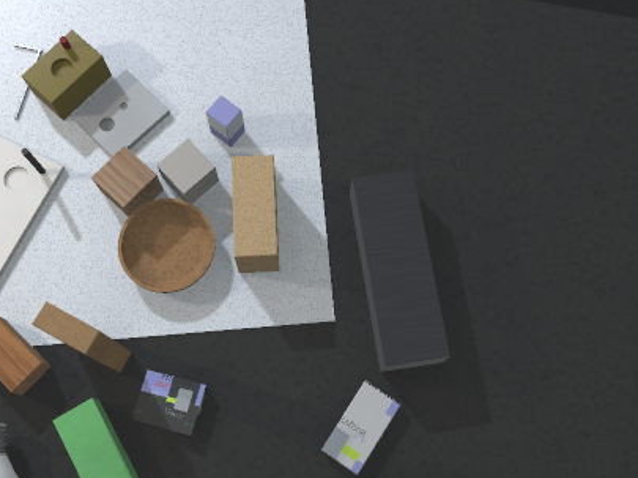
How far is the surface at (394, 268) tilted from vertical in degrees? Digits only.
90

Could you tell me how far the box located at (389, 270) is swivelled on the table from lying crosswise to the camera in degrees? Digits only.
81

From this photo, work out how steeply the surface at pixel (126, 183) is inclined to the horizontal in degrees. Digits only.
0

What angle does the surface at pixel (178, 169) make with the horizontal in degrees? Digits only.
0

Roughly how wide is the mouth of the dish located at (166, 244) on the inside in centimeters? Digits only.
8

